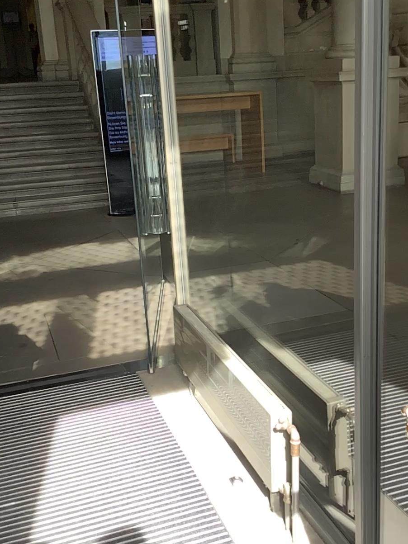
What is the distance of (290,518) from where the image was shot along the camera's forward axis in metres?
2.34

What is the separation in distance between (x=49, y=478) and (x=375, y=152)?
1765 mm

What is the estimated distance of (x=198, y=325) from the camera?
3.00 meters

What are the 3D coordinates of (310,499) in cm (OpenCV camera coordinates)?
(36, 76, 239)

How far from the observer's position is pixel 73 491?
2.63 meters

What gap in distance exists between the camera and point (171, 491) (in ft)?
8.46

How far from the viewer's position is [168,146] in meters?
3.41

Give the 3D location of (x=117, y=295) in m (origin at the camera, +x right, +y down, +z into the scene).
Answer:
(-0.57, 0.16, 4.84)

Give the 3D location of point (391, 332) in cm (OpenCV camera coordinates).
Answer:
(102, 33, 388)

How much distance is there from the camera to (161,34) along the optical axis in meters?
3.24

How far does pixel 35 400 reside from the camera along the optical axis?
11.2 feet

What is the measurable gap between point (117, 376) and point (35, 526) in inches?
48.3

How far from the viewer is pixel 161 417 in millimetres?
3153

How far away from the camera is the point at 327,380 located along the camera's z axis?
10.9 feet
